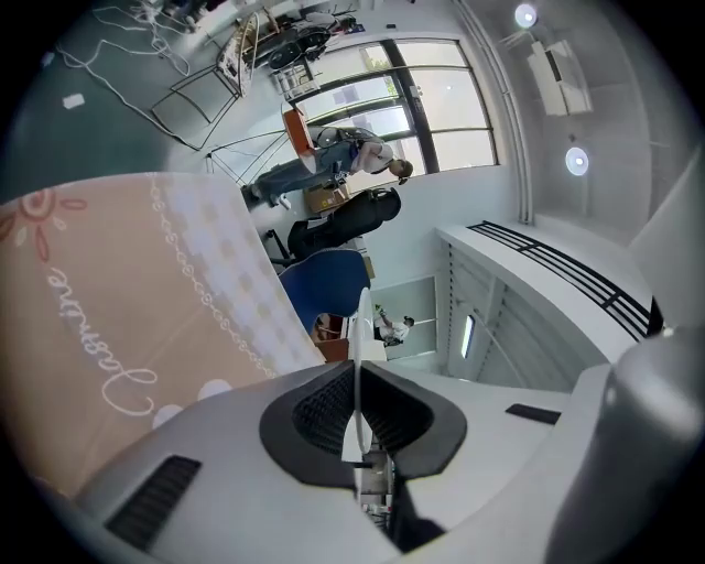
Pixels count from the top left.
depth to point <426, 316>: 4.41 meters
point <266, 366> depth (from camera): 0.27 meters
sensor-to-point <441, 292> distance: 3.98 meters
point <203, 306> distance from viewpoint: 0.18 meters
